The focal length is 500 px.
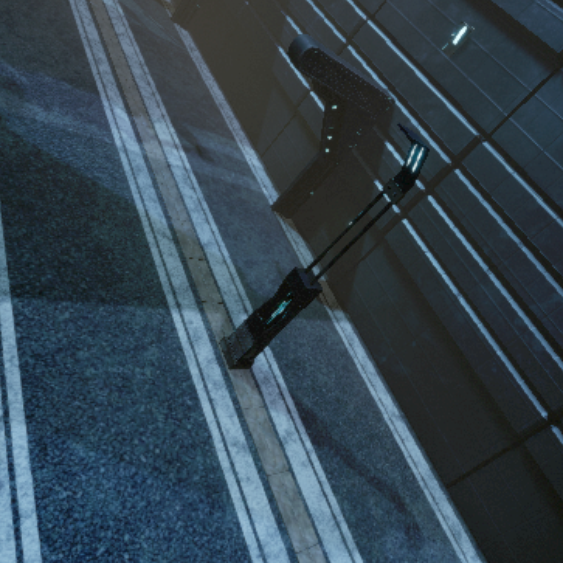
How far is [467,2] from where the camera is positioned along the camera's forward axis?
12.4 meters

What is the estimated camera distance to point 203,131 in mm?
16337

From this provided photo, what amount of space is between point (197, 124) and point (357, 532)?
1273 centimetres

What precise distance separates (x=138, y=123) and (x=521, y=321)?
36.8 ft

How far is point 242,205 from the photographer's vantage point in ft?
48.1

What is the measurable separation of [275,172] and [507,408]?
10.5 metres

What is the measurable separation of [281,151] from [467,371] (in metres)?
9.66

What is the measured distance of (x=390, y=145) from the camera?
1361 cm

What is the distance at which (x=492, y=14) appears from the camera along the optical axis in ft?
39.0

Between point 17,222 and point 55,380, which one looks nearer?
point 55,380

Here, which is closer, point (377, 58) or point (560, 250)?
point (560, 250)

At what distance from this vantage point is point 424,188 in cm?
1270

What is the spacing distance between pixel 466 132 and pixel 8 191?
33.3ft

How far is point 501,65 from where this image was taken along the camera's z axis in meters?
11.6

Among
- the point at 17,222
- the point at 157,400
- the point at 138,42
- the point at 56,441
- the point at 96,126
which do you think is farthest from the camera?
the point at 138,42

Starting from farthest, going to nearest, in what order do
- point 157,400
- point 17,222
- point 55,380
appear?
1. point 17,222
2. point 157,400
3. point 55,380

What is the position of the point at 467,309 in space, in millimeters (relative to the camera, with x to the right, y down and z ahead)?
(4425, 637, 11522)

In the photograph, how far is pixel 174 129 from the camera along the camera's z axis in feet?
49.6

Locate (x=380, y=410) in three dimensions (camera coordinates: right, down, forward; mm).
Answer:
(2450, 3097, 12218)

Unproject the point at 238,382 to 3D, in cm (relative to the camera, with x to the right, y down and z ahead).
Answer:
(-81, 191, 985)

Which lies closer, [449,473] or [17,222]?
[17,222]

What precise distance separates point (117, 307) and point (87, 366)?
1.41 meters

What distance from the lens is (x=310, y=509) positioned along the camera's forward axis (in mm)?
9022
